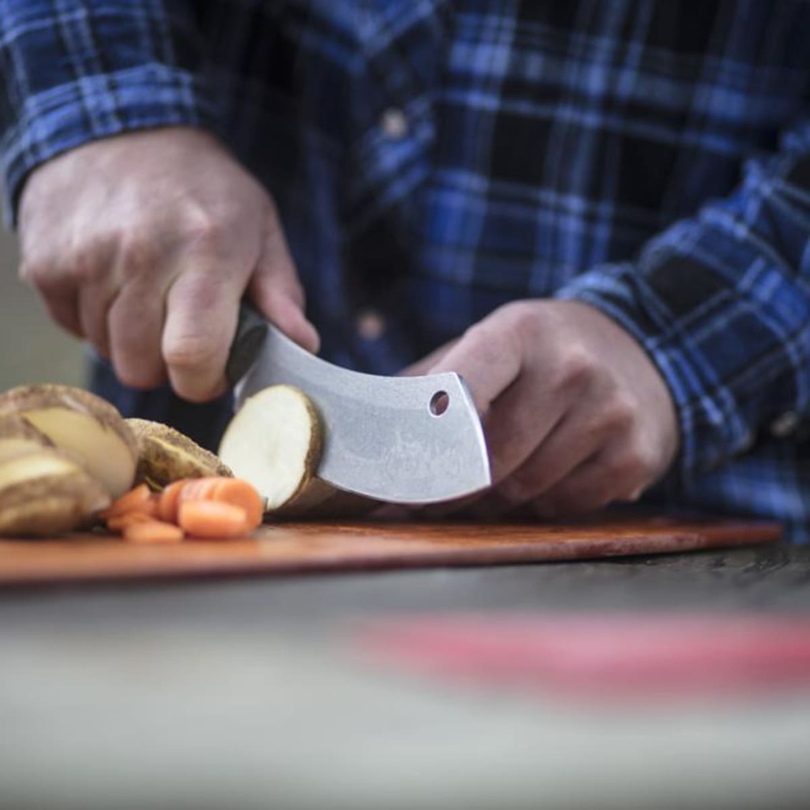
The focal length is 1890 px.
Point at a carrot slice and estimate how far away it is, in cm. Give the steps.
Position in the image: (212, 519)
Opposite edges: (178, 514), (248, 524)
Size in the image = sqrt((248 - 178)^2 + (524 - 514)^2) = 71 px
Real size: about 2.5 cm
Depth = focal length * real size / size in the image = 1890 * 2.5 / 71 = 66.5 cm
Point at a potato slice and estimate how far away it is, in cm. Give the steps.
Position in the image: (284, 456)
Opposite edges: (246, 401), (329, 516)
Size in the image = sqrt((329 - 246)^2 + (516 - 401)^2) = 142 px
Real size: about 5.9 cm
Depth = focal length * real size / size in the image = 1890 * 5.9 / 142 = 78.5 cm
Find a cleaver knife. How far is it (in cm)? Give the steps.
Position in the image: (371, 420)
Opposite edges: (232, 344), (490, 482)
Size in the image = sqrt((490 - 232)^2 + (482 - 344)^2) = 293 px
Real size: about 11.4 cm
Depth = focal length * real size / size in the image = 1890 * 11.4 / 293 = 73.5 cm
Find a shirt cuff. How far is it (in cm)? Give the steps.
Position in the image: (675, 366)
Opposite edges: (599, 267), (732, 455)
Size in the image = sqrt((732 - 599)^2 + (455 - 267)^2) = 230 px
Real size: about 10.9 cm
Depth = focal length * real size / size in the image = 1890 * 10.9 / 230 = 89.6 cm
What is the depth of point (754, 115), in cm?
102.1
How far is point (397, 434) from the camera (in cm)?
72.8
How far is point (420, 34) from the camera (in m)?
1.002
